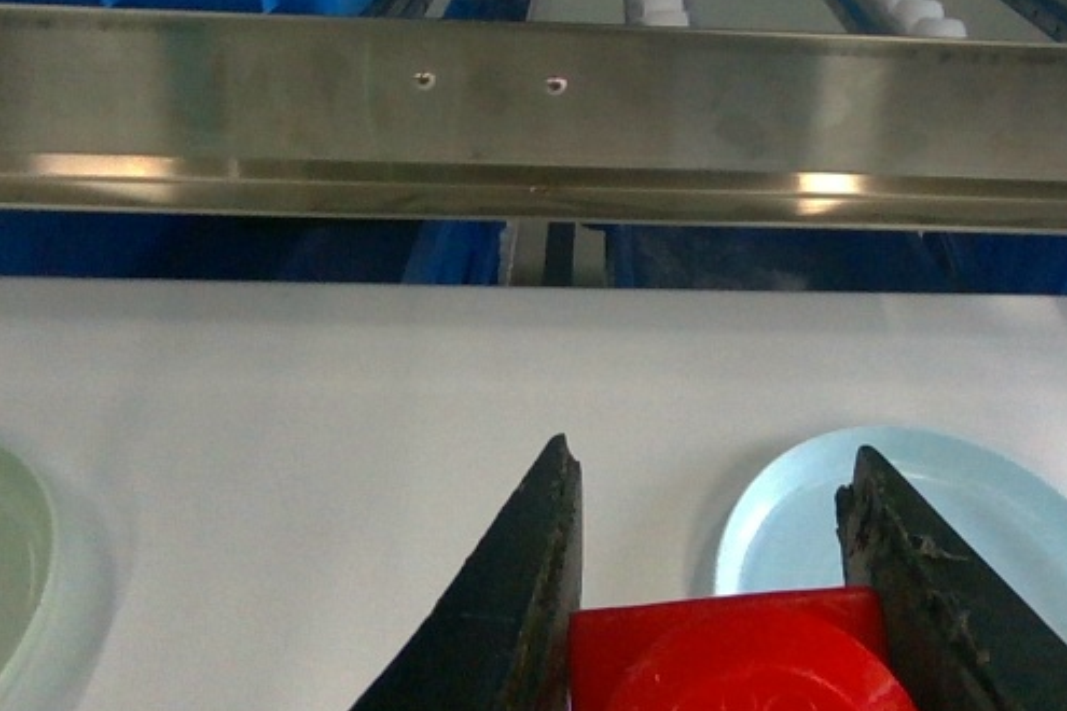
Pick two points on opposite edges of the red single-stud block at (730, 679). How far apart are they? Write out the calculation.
True span ≈ 2.8 cm
Edge pixels: (572, 679), (895, 679)
Span in the image = 895 - 572 = 323 px
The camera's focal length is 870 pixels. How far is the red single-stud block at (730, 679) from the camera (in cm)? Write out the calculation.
Depth = focal length × true span / span in the image = 870 × 2.8 / 323 = 7.5 cm
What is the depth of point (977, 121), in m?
0.40
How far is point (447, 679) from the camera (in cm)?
6.5
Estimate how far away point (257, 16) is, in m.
0.35
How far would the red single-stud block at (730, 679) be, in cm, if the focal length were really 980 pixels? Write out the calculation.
Depth = focal length × true span / span in the image = 980 × 2.8 / 323 = 8.5 cm
